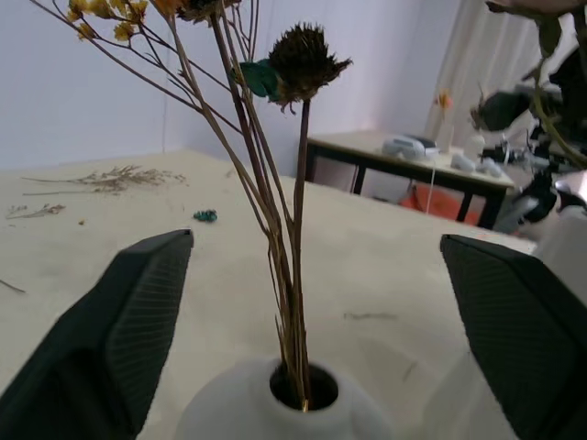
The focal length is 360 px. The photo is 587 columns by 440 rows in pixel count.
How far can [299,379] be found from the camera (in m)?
0.11

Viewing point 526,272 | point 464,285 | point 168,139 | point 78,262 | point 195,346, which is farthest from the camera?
point 168,139

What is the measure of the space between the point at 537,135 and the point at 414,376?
210mm

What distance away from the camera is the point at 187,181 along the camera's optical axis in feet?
2.07

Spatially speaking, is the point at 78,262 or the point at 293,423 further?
the point at 78,262

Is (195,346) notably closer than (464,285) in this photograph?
No

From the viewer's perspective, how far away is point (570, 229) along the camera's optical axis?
0.13 m

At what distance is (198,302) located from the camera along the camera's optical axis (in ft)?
0.96

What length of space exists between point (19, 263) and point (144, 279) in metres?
0.31

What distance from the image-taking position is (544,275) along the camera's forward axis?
70mm

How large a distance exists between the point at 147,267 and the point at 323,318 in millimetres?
242

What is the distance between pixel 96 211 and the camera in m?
0.44

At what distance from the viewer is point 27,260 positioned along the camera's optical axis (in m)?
0.31

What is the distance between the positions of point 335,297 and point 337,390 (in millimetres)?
231

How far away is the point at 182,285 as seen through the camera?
0.320 feet

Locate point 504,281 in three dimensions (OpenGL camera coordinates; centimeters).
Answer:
(4.5, -1.2, -7.4)

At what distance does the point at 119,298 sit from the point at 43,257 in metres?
0.32

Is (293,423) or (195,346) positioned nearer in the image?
(293,423)

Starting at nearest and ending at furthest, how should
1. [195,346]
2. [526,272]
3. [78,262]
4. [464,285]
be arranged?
[526,272], [464,285], [195,346], [78,262]

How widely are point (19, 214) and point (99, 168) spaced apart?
0.25 meters

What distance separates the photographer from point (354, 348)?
10.46 inches

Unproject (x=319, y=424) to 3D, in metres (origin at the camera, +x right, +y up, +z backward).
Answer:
(0.007, -0.051, -0.090)

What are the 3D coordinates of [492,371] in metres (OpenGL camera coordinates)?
(0.045, -0.034, -0.080)
